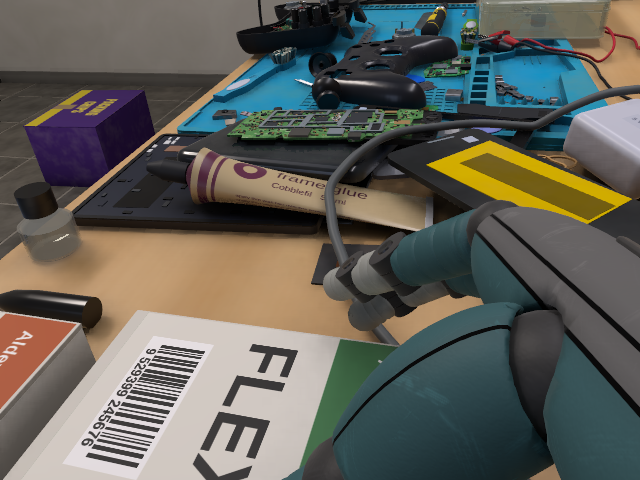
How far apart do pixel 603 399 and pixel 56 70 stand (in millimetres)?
3567

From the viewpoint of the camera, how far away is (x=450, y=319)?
83mm

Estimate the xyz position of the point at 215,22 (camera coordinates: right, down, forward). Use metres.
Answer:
(-0.524, -1.091, 2.722)

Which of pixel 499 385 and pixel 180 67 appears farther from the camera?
pixel 180 67

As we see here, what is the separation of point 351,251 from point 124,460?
0.504ft

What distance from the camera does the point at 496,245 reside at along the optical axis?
0.324ft

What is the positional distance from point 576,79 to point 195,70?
272.5 centimetres

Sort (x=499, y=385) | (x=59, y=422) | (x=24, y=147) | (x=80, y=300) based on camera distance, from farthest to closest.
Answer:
1. (x=24, y=147)
2. (x=80, y=300)
3. (x=59, y=422)
4. (x=499, y=385)

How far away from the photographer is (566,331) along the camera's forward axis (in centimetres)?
7.1

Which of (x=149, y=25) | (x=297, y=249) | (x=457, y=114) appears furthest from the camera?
(x=149, y=25)

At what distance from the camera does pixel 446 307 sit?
23.2 cm

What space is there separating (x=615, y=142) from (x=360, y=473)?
0.269 m

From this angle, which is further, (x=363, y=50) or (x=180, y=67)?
(x=180, y=67)

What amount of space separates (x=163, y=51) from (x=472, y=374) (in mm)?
3107

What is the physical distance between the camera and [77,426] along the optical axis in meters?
0.150

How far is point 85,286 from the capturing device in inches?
10.29

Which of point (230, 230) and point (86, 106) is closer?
point (230, 230)

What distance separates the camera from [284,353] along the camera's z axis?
168 millimetres

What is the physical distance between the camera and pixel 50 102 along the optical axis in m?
2.880

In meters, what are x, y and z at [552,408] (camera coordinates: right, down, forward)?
(0.029, 0.021, 0.067)

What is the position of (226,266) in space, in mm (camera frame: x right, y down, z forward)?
(-46, 13, 267)

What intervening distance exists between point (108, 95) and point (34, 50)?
1.321 metres

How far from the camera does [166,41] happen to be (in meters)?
2.846
